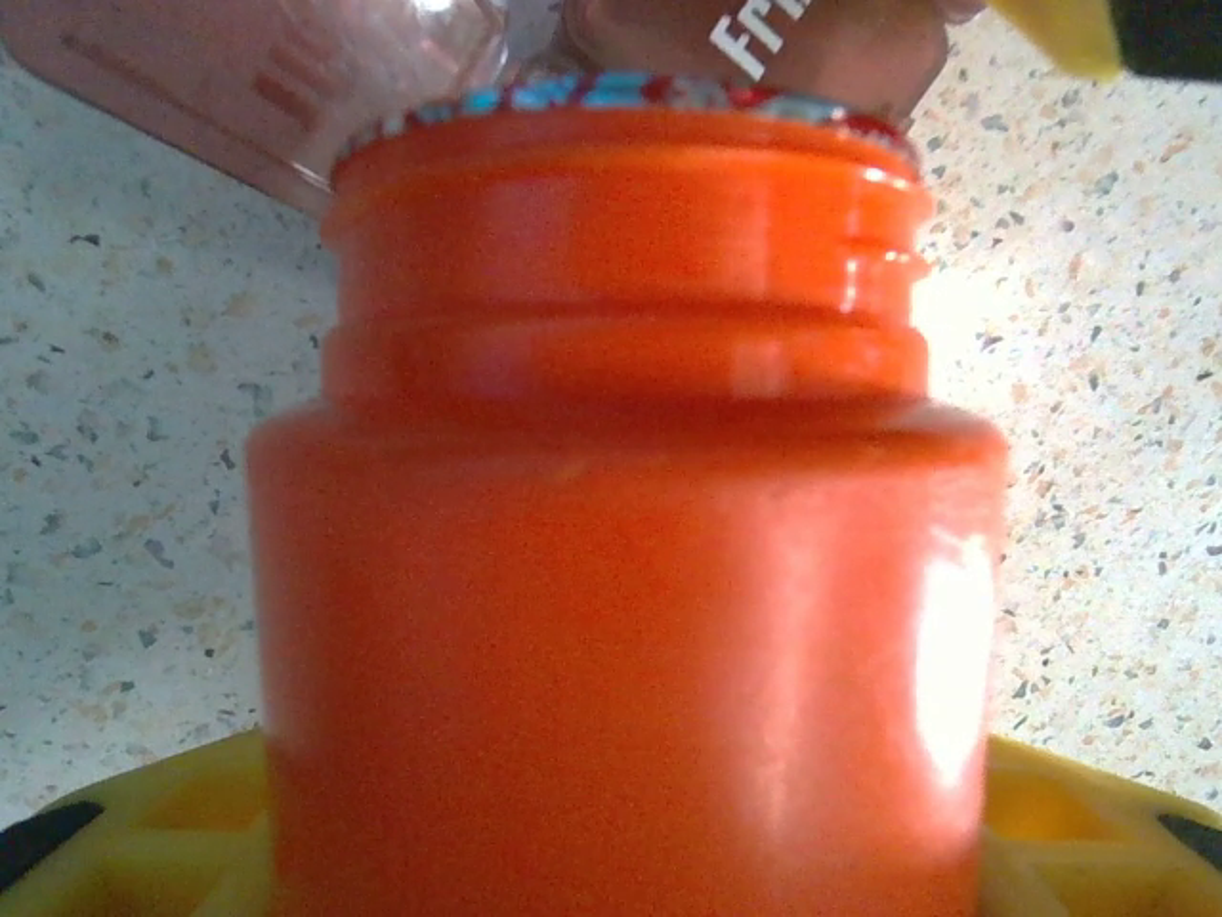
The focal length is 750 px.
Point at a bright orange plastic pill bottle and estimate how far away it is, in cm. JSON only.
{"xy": [629, 572], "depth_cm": 4.3}
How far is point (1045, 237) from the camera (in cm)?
11.6
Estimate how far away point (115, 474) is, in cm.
10.1
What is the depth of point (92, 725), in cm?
11.1
